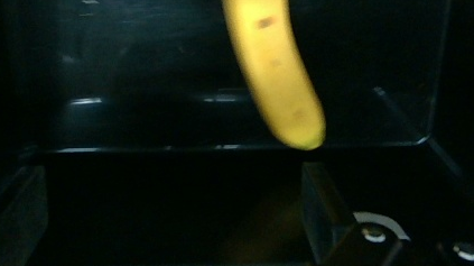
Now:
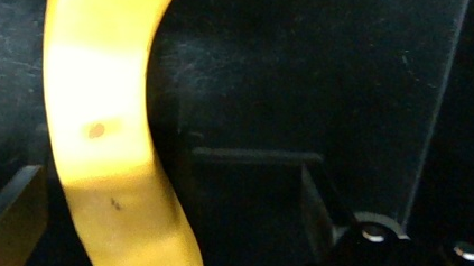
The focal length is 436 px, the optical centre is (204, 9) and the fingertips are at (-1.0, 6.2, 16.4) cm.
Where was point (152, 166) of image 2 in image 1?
[291, 42]
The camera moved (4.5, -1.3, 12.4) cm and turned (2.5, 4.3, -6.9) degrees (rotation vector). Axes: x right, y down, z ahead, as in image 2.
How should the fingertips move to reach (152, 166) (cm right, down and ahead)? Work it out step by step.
In image 1: (291, 42)
Lens distortion: small
Corrected for the turn = (291, 42) rotated by (-2.5, -4.3, 6.9) degrees = (252, 69)
Shift in x = 252 - 152 = 100 px
Pixels from centre = 252 - 204 = 48 px
Depth = (focal length × move right - pixels from centre × move ahead) / shift = (436 × 4.5 - 48 × 12.4) / 100 = (1962 - 595.2) / 100 = 1366.8 / 100 = 13.7 cm
Right of the camera = (x - centre x) × depth / focal length = (152 - 204) × 13.7 / 436 = -1.6 cm
Down from the camera = (y - centre y) × depth / focal length = (166 - 9) × 13.7 / 436 = 4.9 cm
From the fingertips = (right, down, depth) - fingertips = (-1.6, 4.9, 13.7) - (-1.0, 6.2, 16.4) = (-0.6, -1.3, -2.7) cm
Between the fingers? maybe
